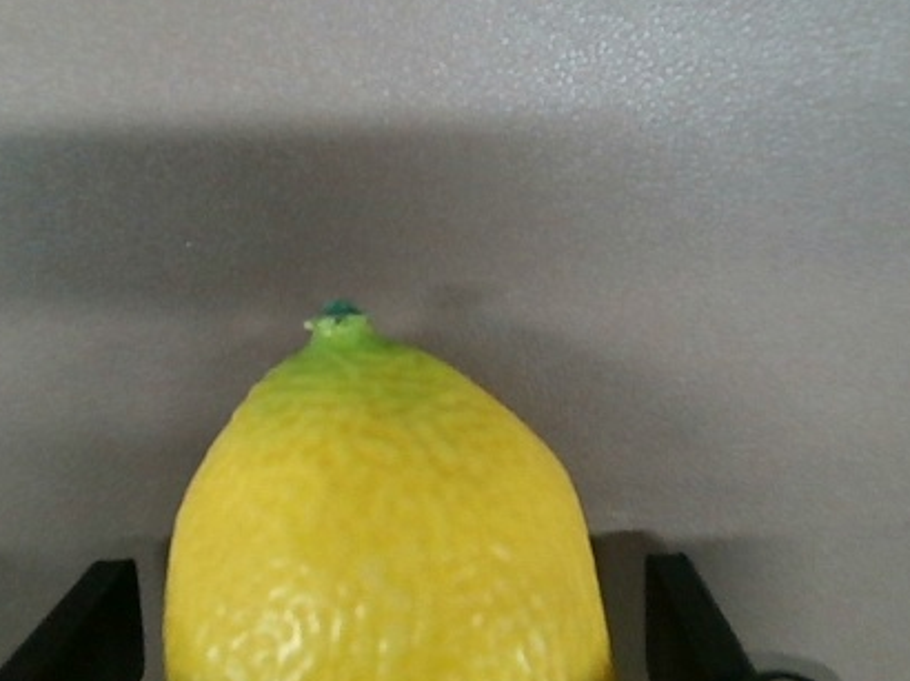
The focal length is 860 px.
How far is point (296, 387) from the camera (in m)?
0.114
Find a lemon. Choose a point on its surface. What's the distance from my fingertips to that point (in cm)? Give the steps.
Where the fingertips would meet: at (394, 569), depth ≈ 16.4 cm
Lemon: at (385, 613), depth ≈ 9.3 cm
Ahead = object depth − fingertip depth = 9.3 − 16.4 = -7.1 cm
Right of the fingertips ≈ 0.4 cm
Down from the fingertips ≈ -2.1 cm
Total distance = √(ahead² + right² + down²) = √((-7.1)² + 0.4² + (-2.1)²) = 7.4 cm
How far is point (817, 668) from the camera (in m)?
0.152
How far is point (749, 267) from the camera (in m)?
0.142
